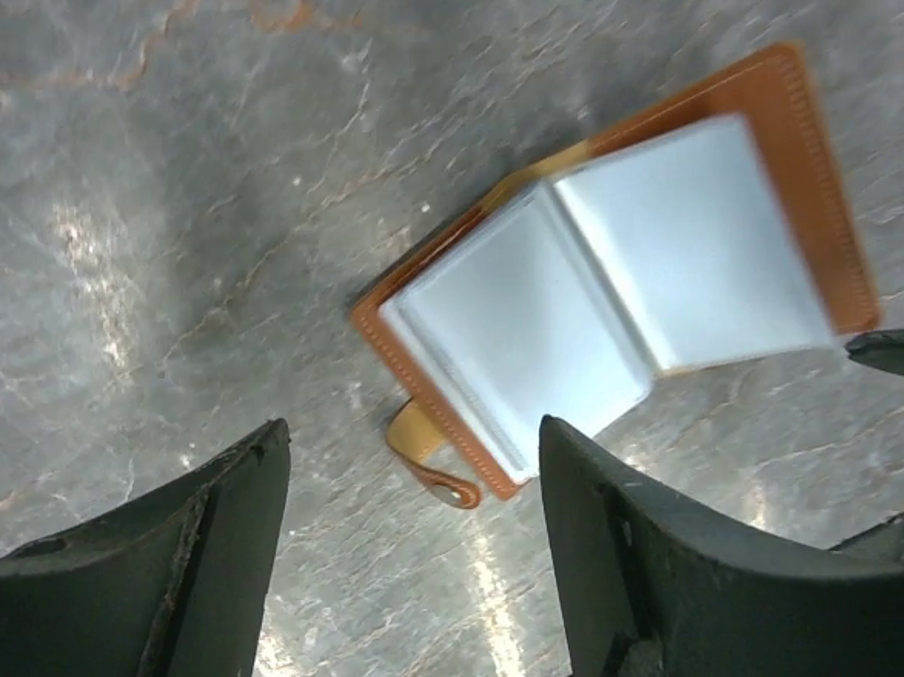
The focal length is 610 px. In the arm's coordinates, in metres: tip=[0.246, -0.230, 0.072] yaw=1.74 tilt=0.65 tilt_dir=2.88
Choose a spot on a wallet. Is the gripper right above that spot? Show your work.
Wallet: pixel (679, 242)
Going straight down, the gripper lands at: (357, 363)
Offset right in the image ≈ 0.098 m
Offset up in the image ≈ 0.041 m
Image right, in the arm's axes = (cos(yaw), sin(yaw)) = (cos(1.74), sin(1.74)) = (-0.168, 0.986)
Image up, in the arm's axes = (-sin(yaw), cos(yaw)) = (-0.986, -0.168)
Move = offset right × image right + offset up × image up = 0.098 × (-0.168, 0.986) + 0.041 × (-0.986, -0.168) = (-0.057, 0.090) m
New position = tip + move = (0.246, -0.230) + (-0.057, 0.090) = (0.189, -0.140) m
Distance to move = √((-0.057)² + 0.090²) = 0.107 m
Lined up (within 0.02 m)? 0.107 ≥ 0.02, so no
